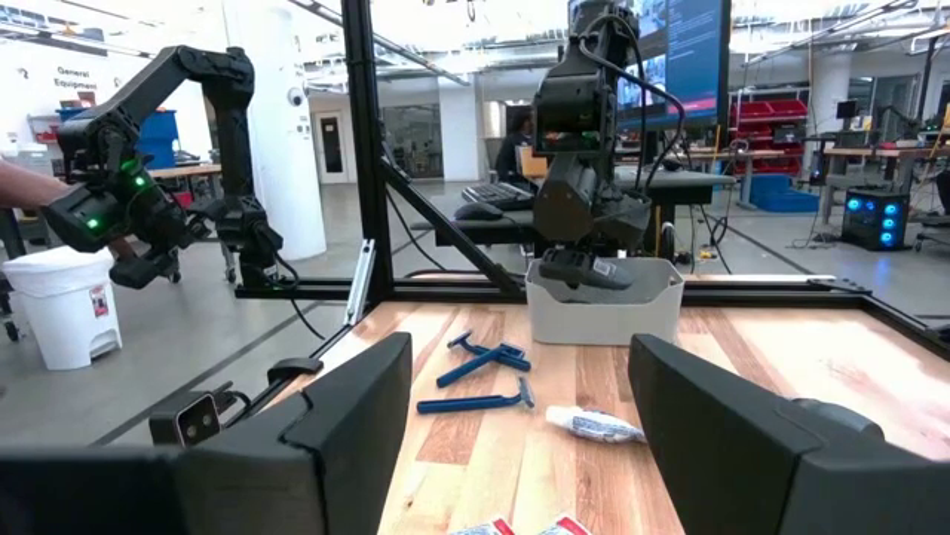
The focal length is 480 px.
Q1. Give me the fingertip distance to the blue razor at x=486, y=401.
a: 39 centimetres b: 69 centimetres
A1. a

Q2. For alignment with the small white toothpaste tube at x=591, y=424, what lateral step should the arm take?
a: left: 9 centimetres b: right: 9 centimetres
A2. b

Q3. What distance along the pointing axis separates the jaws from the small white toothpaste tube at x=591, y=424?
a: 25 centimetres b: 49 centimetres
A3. a

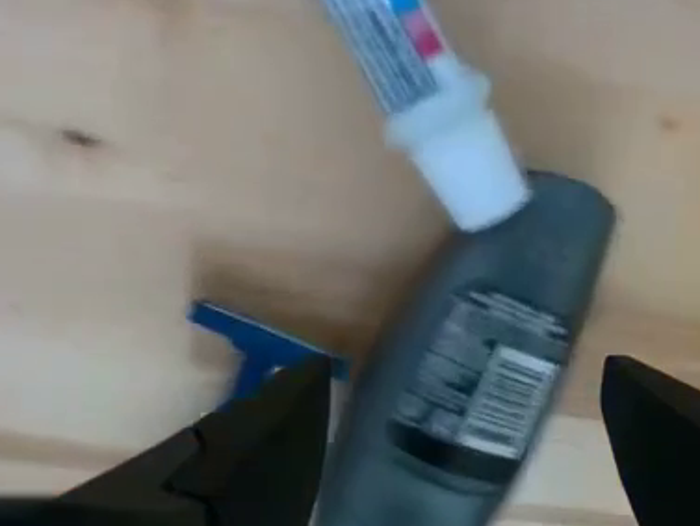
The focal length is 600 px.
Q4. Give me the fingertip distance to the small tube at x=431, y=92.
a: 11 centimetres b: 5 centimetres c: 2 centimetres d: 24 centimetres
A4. b

